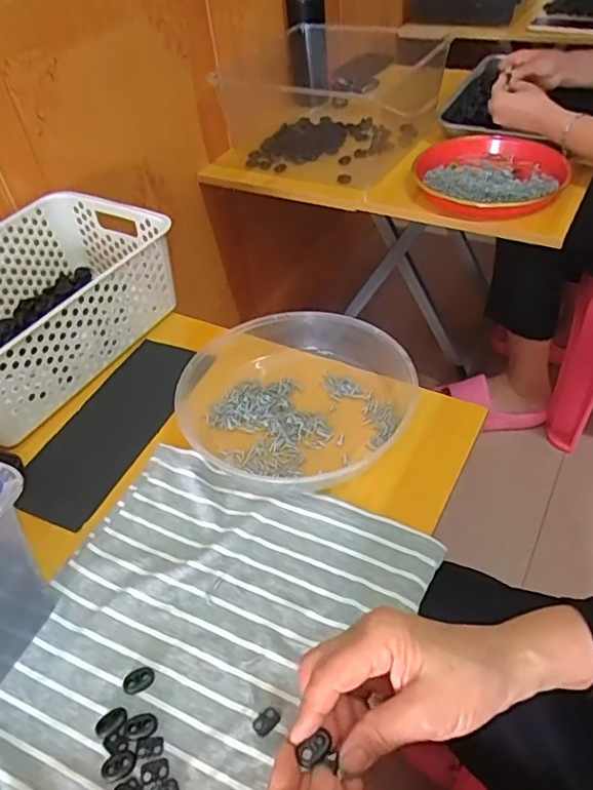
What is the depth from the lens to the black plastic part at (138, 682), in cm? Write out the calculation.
Edges: (122, 688), (154, 673)
Real size across the line of sight ≈ 2.5 cm
Size in pixels = √((154 - 122)² + (688 - 673)²) = 35 px
Focal length ≈ 590 px
Depth = focal length × real size / size in pixels = 590 × 2.5 / 35 = 42.1 cm
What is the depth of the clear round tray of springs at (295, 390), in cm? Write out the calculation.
Edges: (174, 396), (417, 396)
Real size across the line of sight ≈ 23.9 cm
Size in pixels = 417 - 174 = 243 px
Depth = focal length × real size / size in pixels = 590 × 23.9 / 243 = 58.0 cm
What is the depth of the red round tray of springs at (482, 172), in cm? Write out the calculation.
Edges: (414, 177), (571, 177)
Real size across the line of sight ≈ 23.4 cm
Size in pixels = 571 - 414 = 157 px
Depth = focal length × real size / size in pixels = 590 × 23.4 / 157 = 87.9 cm
